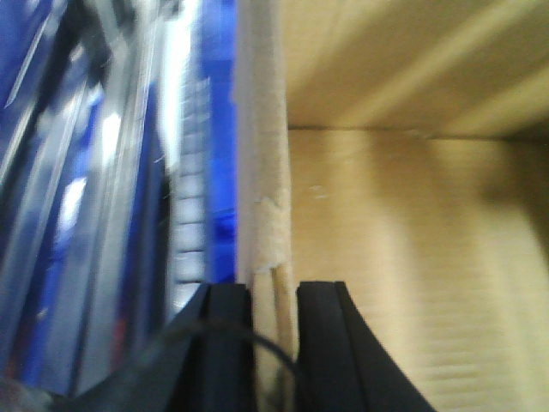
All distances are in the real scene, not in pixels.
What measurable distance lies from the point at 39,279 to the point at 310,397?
394mm

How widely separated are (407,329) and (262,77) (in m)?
0.238

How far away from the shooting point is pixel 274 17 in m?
0.132

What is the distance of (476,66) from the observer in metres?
0.288

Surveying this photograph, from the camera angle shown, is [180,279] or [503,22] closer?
[503,22]

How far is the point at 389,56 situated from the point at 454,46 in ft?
0.131

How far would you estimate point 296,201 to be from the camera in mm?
326

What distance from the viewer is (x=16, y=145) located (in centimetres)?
48.5

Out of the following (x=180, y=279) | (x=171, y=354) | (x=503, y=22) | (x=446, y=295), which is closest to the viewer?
(x=171, y=354)

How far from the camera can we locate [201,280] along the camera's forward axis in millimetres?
402

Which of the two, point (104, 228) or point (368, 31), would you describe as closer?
point (368, 31)

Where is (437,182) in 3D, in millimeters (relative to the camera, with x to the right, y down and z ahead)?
(142, -4, 350)

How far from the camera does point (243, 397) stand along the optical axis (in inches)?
2.87

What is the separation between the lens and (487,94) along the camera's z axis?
317 millimetres

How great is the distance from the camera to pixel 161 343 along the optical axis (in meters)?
0.081

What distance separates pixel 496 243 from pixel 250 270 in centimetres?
29.5

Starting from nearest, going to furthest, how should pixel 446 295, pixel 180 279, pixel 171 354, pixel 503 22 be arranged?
pixel 171 354 < pixel 503 22 < pixel 446 295 < pixel 180 279

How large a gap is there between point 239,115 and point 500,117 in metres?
0.286

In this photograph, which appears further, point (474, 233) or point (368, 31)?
point (474, 233)

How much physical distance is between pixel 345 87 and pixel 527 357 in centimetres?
22.8

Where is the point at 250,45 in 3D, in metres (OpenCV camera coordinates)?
(-0.004, -0.043, 0.130)

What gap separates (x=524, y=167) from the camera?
36.9 cm

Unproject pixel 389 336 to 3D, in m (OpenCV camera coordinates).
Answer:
(0.085, 0.102, 0.292)
